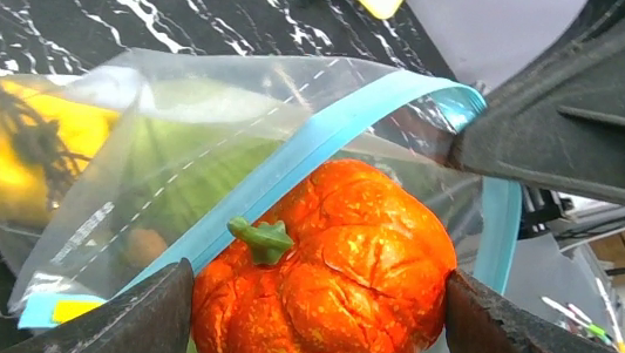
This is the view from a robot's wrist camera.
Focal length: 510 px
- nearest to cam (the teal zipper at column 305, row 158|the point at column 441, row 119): The teal zipper at column 305, row 158.
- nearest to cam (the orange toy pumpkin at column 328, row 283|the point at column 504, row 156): The orange toy pumpkin at column 328, row 283.
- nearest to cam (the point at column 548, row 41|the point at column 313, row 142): The point at column 313, row 142.
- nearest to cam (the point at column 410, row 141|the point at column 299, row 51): The point at column 410, row 141.
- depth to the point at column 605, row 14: 172 mm.
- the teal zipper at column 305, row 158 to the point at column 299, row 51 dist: 429 mm.
